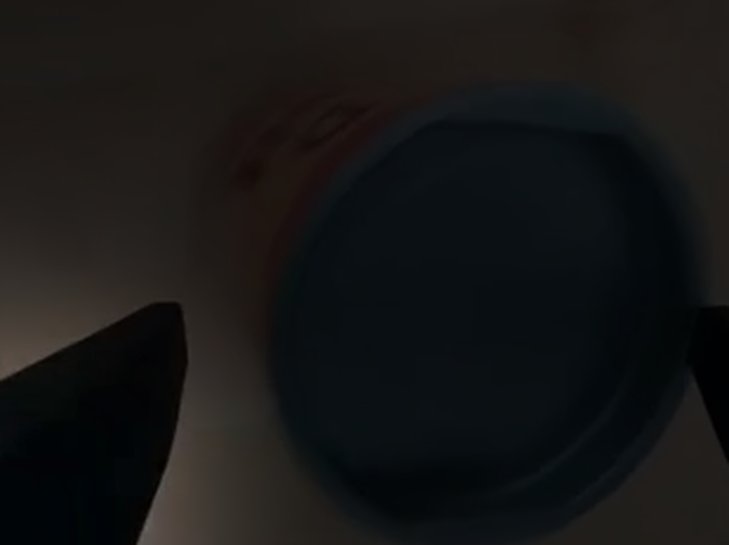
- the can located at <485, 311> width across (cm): 6.4
